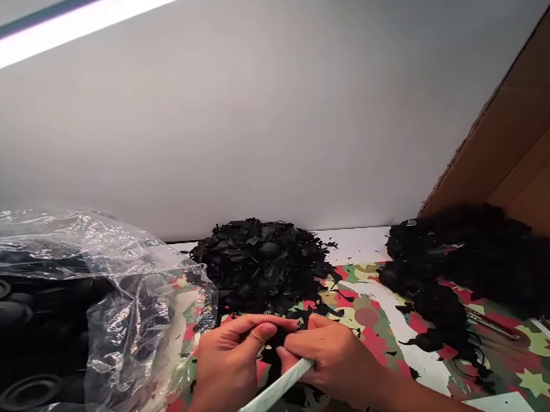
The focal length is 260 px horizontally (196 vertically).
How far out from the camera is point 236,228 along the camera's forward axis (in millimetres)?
502

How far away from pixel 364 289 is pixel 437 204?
0.987ft

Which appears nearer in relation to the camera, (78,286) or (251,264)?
(78,286)

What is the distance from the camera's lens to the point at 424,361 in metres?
0.299

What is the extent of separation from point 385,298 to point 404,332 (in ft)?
0.240

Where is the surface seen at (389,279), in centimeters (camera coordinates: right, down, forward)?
(19.7, 16.7, 41.4)

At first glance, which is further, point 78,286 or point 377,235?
point 377,235

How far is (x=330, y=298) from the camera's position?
404 mm

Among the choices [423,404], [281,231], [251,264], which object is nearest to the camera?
[423,404]

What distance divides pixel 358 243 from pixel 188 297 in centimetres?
35.1

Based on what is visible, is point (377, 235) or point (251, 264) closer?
point (251, 264)

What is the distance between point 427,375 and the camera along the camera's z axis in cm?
28.1

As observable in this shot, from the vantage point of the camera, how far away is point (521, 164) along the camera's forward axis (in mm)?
456

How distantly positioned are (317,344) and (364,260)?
11.86 inches

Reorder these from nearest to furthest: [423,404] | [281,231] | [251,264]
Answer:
[423,404] < [251,264] < [281,231]

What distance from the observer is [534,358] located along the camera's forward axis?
291 millimetres

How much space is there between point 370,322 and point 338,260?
0.530ft

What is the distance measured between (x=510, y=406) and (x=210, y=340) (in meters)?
0.370

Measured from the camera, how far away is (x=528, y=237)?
412mm

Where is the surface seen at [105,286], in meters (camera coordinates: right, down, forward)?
(-0.199, 0.129, 0.318)

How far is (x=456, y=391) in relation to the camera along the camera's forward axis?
261mm

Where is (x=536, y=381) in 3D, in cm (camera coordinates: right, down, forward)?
(33.4, 29.8, 26.4)

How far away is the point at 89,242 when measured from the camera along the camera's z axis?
0.341 meters
